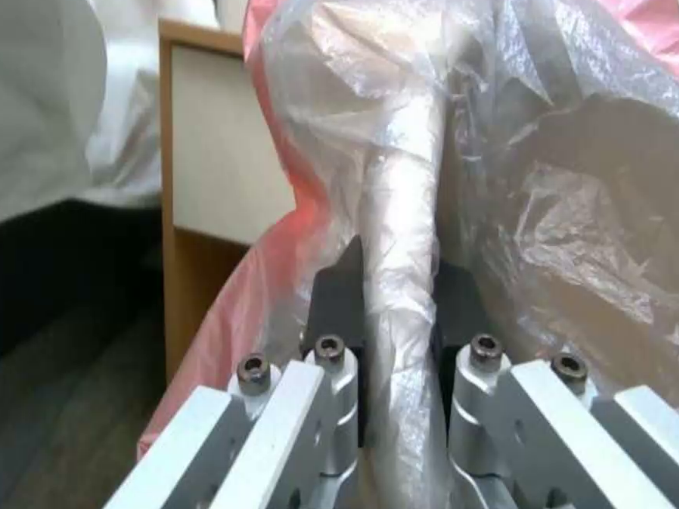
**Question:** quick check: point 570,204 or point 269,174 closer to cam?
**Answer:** point 570,204

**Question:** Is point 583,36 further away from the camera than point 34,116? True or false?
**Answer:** False.

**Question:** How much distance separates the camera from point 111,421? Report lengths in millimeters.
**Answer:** 579

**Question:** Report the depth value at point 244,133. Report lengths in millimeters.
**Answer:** 396

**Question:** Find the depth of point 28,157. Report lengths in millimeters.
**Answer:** 279

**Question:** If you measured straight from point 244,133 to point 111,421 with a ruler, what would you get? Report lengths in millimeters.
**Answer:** 416

